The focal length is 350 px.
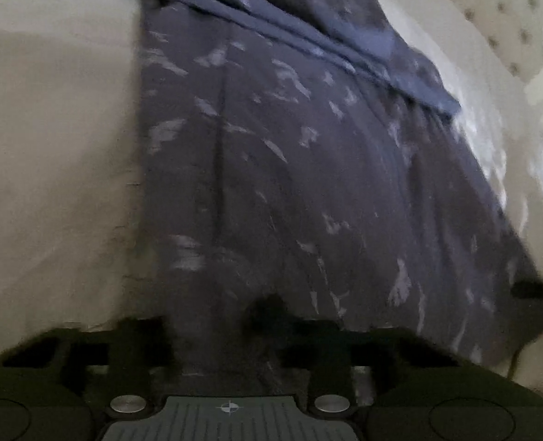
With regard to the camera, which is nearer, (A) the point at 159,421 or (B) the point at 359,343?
(A) the point at 159,421

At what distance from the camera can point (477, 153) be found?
0.48m

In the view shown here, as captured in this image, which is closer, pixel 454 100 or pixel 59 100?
pixel 59 100

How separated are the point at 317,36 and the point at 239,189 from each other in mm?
218

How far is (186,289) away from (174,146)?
75 millimetres

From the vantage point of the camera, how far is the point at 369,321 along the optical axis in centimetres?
19.0

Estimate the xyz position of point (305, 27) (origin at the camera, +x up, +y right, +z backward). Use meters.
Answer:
(0.187, 0.037, -0.299)

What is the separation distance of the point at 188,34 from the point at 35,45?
11.1 centimetres

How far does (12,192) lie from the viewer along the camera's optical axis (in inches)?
4.53

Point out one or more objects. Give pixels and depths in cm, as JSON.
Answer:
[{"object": "purple patterned garment", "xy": [279, 155], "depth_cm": 21.1}]

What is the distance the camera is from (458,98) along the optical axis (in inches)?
23.17

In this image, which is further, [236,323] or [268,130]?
[268,130]

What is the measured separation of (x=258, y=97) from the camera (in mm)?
232

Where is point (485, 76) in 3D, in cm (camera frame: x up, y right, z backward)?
(43.2, 66.7, -83.8)

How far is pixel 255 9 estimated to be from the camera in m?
0.27

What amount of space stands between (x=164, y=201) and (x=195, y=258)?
3.0cm

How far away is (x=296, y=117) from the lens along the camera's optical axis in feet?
0.80

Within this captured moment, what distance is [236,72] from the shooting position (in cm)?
23.2
